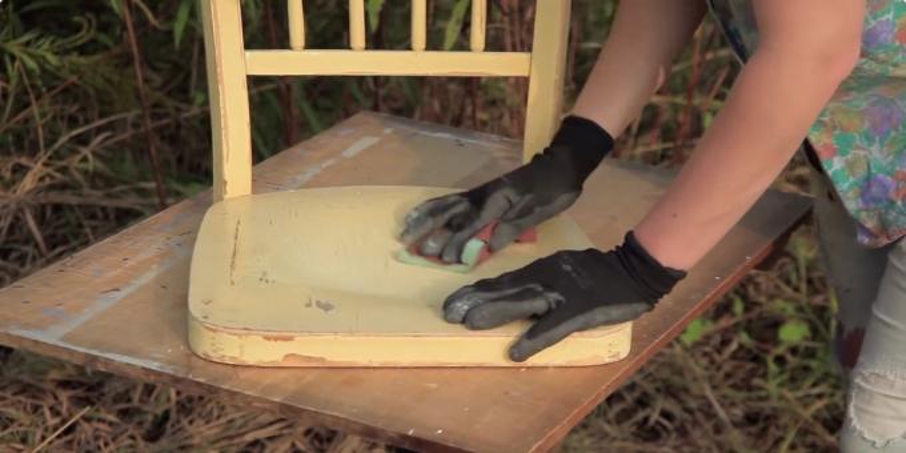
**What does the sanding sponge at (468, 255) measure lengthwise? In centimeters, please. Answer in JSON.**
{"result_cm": 13.4}

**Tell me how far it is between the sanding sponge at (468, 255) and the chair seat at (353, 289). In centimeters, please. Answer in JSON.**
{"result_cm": 12.5}

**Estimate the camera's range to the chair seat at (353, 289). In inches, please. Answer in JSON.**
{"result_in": 77.5}

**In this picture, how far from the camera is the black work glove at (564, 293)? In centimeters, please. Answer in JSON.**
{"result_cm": 191.2}

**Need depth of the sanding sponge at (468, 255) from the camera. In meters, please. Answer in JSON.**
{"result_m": 2.028}

